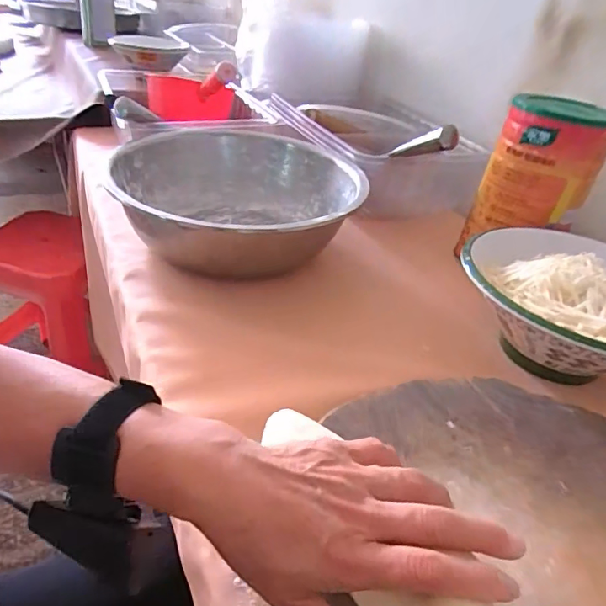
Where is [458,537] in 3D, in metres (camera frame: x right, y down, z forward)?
(0.075, 0.116, 0.253)

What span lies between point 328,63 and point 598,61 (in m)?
0.52

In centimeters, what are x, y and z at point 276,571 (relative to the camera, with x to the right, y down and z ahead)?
(-1.4, 12.9, 23.8)

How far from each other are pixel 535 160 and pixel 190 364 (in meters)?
0.48

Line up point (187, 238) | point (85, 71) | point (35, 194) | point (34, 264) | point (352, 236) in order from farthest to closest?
point (35, 194), point (85, 71), point (34, 264), point (352, 236), point (187, 238)

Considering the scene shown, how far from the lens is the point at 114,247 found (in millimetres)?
638

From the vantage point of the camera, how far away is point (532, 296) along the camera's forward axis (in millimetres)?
513

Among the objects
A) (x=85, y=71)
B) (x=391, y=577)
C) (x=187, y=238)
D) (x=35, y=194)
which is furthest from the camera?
(x=35, y=194)

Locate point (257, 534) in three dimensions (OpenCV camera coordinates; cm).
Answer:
(-2.4, 11.3, 24.0)

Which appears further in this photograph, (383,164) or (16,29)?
(16,29)

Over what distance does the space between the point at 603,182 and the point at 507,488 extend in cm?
52.8

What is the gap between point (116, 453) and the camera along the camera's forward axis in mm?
250

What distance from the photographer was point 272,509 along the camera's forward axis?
0.804ft

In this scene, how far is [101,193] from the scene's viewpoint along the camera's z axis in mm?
770

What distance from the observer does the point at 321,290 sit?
618 millimetres

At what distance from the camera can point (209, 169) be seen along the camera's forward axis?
75.8 cm

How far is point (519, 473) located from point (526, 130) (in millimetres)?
427

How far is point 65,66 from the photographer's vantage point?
1400mm

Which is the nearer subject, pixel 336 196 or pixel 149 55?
pixel 336 196

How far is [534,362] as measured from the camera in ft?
1.79

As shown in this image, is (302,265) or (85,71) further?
(85,71)

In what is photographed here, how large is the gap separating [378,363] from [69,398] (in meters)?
0.32

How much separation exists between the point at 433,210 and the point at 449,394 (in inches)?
20.63
